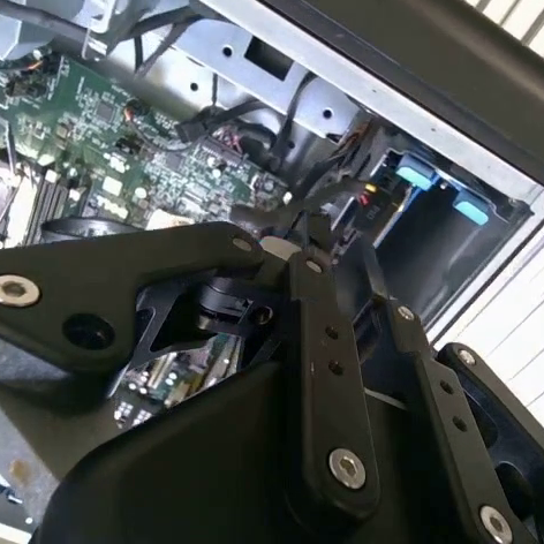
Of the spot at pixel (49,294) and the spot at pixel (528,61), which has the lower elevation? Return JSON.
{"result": "spot at pixel (528,61)"}
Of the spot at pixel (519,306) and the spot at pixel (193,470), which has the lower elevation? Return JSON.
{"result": "spot at pixel (519,306)"}
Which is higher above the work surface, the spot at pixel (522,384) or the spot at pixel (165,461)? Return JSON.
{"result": "spot at pixel (165,461)"}
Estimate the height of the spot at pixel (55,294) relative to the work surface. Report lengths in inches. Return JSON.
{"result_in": 11.6}
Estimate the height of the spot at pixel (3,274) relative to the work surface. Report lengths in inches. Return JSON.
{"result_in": 11.6}
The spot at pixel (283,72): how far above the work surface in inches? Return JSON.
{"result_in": 3.7}
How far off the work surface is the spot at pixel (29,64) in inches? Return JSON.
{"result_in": 0.7}
